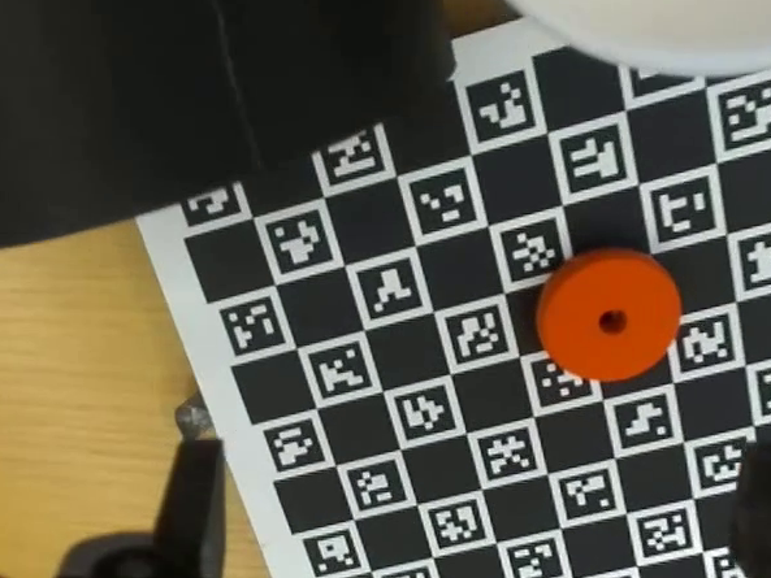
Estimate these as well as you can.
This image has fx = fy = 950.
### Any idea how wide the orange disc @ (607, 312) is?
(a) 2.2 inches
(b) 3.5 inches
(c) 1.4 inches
(c)

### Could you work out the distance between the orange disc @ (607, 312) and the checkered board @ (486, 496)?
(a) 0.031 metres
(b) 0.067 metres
(b)

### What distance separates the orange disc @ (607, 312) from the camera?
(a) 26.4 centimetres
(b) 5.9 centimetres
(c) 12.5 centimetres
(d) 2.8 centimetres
(a)

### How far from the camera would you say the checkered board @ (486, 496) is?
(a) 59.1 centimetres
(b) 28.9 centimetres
(b)

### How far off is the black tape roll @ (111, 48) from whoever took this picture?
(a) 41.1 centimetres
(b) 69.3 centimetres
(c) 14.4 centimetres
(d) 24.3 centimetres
(c)

